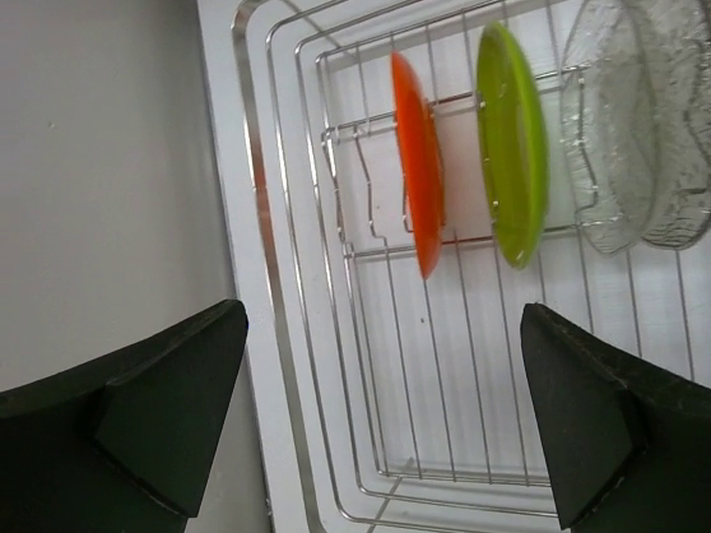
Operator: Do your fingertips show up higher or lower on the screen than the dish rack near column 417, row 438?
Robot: higher
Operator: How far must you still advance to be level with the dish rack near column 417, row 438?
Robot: 7.4 centimeters
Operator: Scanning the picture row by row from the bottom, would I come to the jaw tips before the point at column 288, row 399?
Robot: no
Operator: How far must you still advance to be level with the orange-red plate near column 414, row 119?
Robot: 15.5 centimeters
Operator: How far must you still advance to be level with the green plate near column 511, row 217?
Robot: 12.7 centimeters
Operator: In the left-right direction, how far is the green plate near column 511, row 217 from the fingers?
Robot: right: 7.2 centimeters
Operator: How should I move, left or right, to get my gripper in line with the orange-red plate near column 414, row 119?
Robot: right
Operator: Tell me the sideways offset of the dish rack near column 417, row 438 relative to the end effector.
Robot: right: 2.2 centimeters
